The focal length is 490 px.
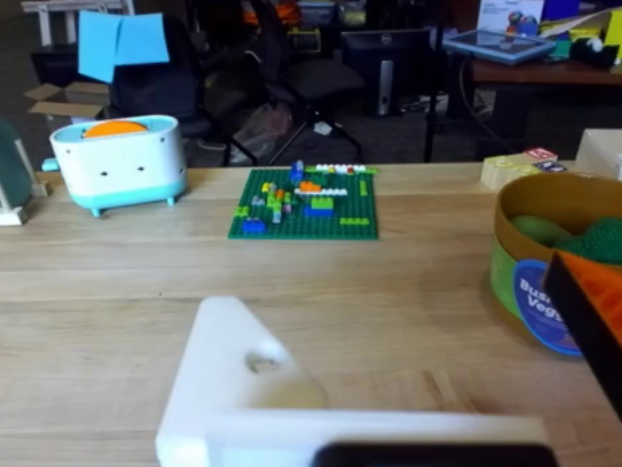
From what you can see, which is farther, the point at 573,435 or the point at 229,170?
the point at 229,170

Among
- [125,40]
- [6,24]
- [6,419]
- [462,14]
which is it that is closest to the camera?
[6,419]

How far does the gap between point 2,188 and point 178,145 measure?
20.0 cm

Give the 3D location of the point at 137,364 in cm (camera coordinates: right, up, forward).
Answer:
(-13.6, -10.3, 38.4)

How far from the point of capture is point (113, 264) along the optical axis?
0.50 meters

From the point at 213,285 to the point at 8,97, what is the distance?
356.9 cm

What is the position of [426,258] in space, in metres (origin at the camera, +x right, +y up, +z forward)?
(0.116, -0.026, 0.489)

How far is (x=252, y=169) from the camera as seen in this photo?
665mm

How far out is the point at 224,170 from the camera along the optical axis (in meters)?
0.67

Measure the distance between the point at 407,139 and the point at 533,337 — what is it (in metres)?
2.50

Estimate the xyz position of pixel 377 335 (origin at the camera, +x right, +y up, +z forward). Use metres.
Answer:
(0.056, -0.084, 0.402)

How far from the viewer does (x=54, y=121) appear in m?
2.60

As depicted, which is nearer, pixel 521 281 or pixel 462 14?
pixel 521 281

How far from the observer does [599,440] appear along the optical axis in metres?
0.32

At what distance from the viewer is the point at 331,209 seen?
1.853ft

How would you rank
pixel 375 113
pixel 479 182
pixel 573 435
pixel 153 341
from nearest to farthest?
1. pixel 573 435
2. pixel 153 341
3. pixel 479 182
4. pixel 375 113

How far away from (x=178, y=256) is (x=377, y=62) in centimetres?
258.0

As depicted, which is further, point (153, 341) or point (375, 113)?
point (375, 113)

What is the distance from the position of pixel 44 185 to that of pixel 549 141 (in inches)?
99.69

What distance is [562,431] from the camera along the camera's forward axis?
12.65 inches

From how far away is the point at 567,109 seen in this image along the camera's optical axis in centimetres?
293.6

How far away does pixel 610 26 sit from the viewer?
148.4 centimetres

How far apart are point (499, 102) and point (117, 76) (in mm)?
1356
